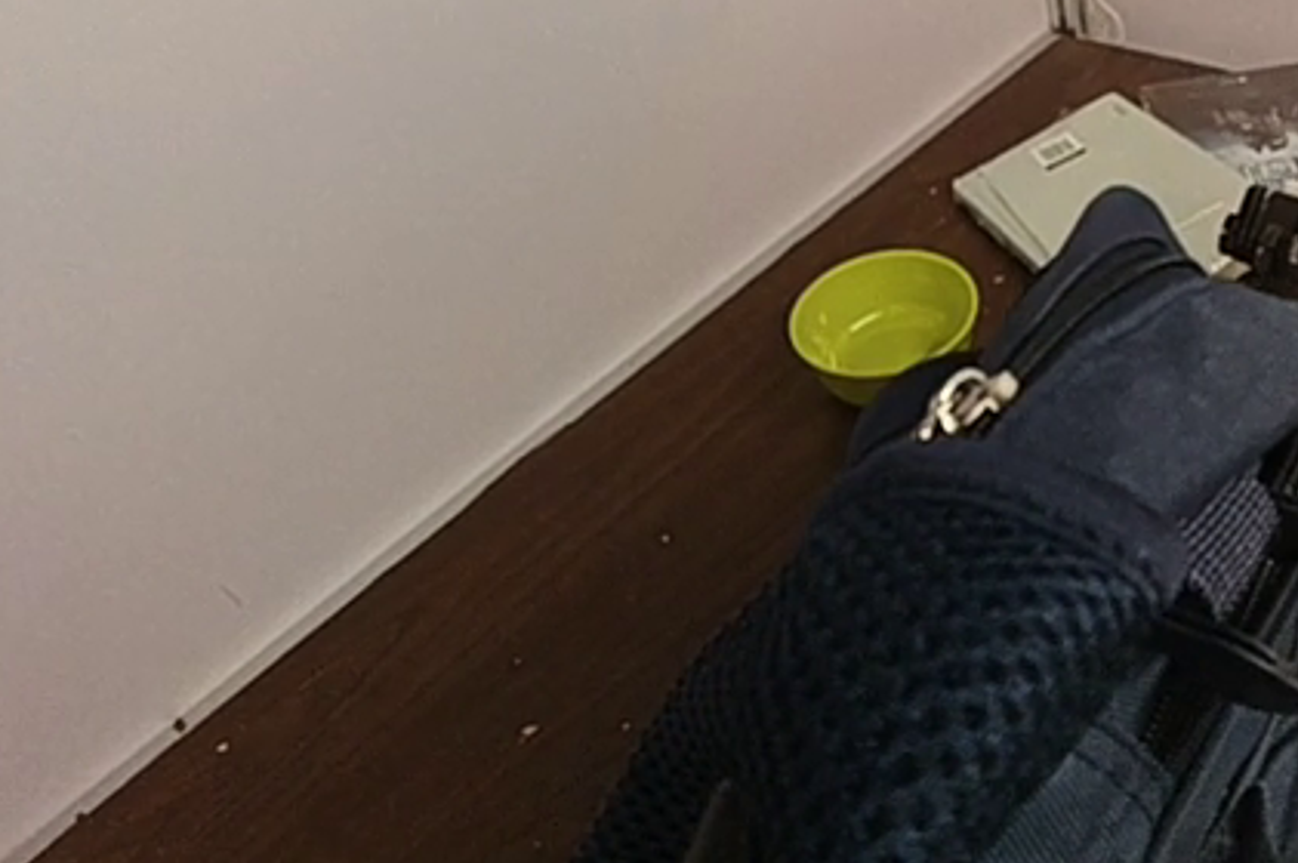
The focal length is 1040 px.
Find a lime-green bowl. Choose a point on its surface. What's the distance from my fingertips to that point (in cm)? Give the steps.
Where the fingertips would meet: pixel (792, 830), depth: about 9.3 cm
Lime-green bowl: pixel (883, 312), depth: about 65.3 cm
Forward = object depth - fingertip depth = 65.3 - 9.3 = 56.0 cm
Right of the fingertips: about 6.3 cm
Down from the fingertips: about -4.0 cm
Straight-line distance = sqrt(forward^2 + right^2 + down^2) = sqrt(56.0^2 + 6.3^2 + (-4.0)^2) = 56.5 cm
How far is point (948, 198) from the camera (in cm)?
78.2
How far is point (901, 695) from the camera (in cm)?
7.9
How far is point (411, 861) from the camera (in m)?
0.45
